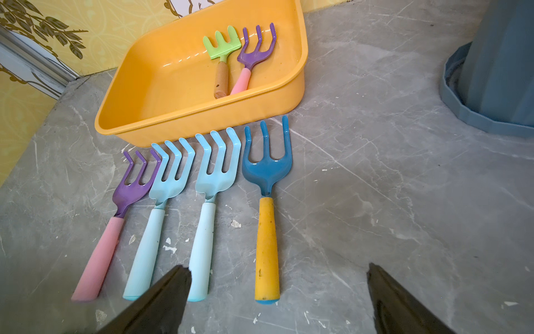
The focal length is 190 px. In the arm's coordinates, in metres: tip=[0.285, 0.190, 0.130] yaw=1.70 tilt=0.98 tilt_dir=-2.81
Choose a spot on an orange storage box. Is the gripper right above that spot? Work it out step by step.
Orange storage box: pixel (160, 105)
Going straight down, the gripper lands at: (304, 274)
Gap right in the picture ~ -0.278 m
Gap up in the picture ~ 0.289 m
Picture right, in the arm's axes = (cos(yaw), sin(yaw)) = (cos(1.70), sin(1.70)) = (-0.129, 0.992)
Picture up, in the arm's axes = (-sin(yaw), cos(yaw)) = (-0.992, -0.129)
Move = gap right * picture right + gap up * picture up = -0.278 * (-0.129, 0.992) + 0.289 * (-0.992, -0.129) = (-0.251, -0.313) m
Goal = tip + move = (0.285, 0.190) + (-0.251, -0.313) = (0.034, -0.123) m
Length of the move = sqrt((-0.251)**2 + (-0.313)**2) = 0.401 m
Lined up (within 0.02 m)? 0.401 >= 0.02, so no
